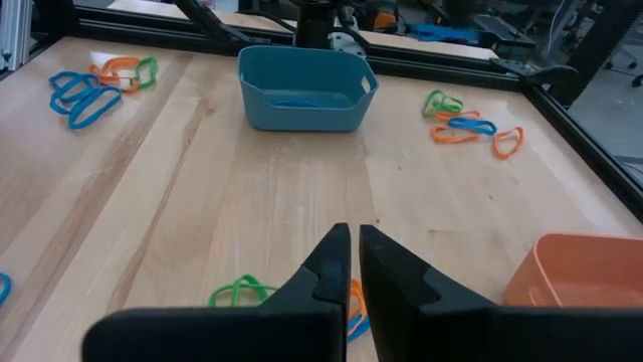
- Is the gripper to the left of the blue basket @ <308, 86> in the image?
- no
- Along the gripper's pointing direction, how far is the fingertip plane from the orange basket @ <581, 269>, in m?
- 0.123 meters
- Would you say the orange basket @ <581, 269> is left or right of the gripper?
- right
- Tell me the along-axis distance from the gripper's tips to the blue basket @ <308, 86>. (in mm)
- 352 millimeters
